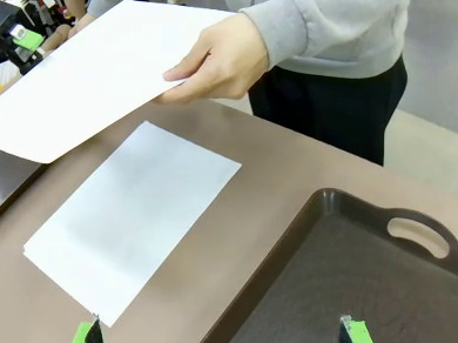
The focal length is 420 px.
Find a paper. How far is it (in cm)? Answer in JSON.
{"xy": [101, 247], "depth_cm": 58.7}
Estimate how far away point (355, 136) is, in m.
0.832
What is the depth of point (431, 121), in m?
1.747
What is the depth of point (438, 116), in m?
1.755
